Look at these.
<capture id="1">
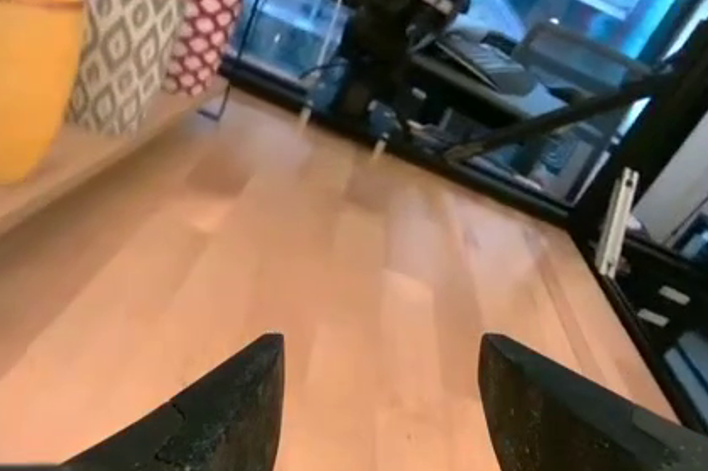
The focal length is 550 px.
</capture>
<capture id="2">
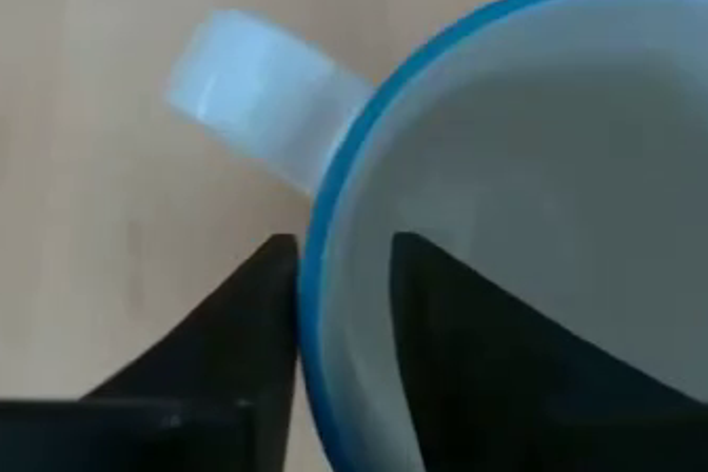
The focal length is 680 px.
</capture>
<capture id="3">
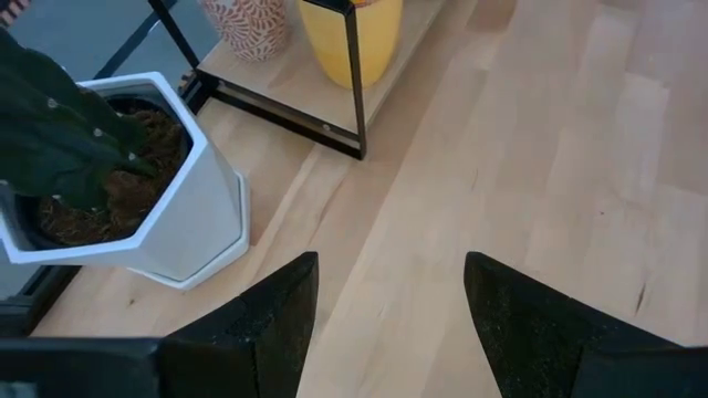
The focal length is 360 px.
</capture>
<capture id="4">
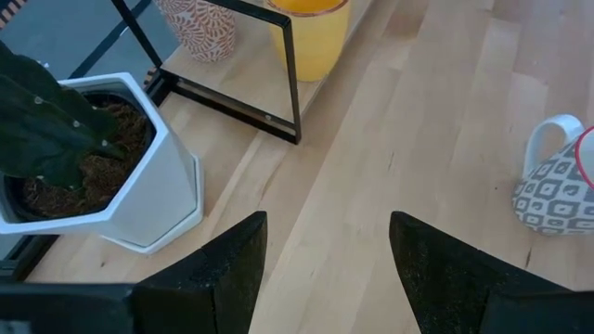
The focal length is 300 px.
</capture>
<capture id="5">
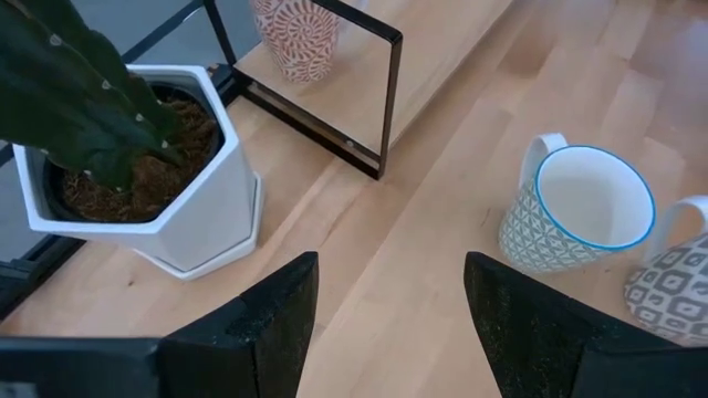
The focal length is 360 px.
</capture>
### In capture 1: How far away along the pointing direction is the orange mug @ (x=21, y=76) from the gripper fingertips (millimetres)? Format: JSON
{"answer_mm": 172}

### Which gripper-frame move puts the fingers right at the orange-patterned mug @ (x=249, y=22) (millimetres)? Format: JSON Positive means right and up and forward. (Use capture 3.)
{"right_mm": -112, "up_mm": 100, "forward_mm": 273}

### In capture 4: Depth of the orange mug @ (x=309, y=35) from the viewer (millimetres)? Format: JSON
{"answer_mm": 289}

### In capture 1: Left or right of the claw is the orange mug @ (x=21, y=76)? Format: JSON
{"answer": "left"}

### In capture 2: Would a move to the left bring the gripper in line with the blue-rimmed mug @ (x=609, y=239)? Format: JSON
{"answer": false}

